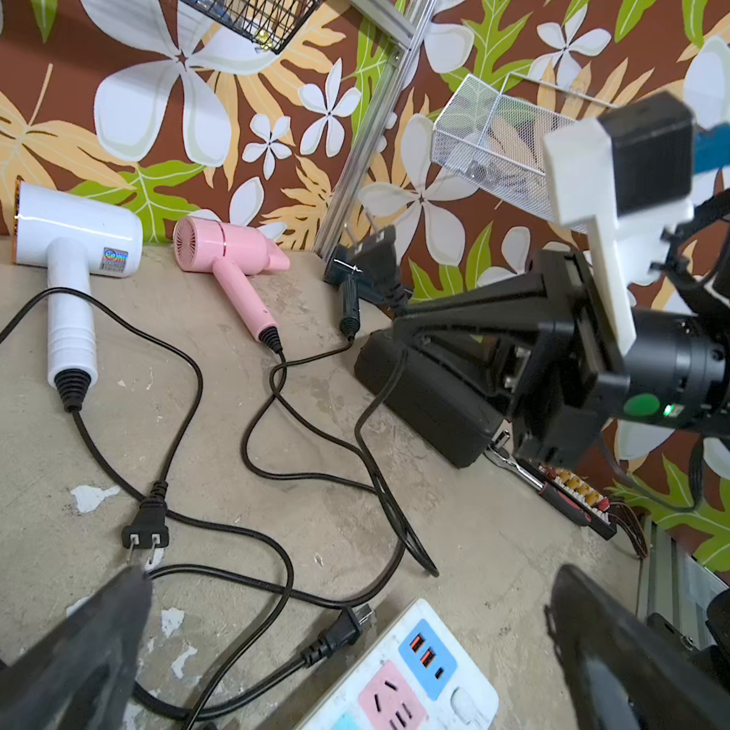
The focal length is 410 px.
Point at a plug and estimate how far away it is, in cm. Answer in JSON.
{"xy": [345, 632], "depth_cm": 26.9}
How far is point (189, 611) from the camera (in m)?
0.256
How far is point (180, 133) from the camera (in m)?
0.553
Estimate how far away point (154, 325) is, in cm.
44.3
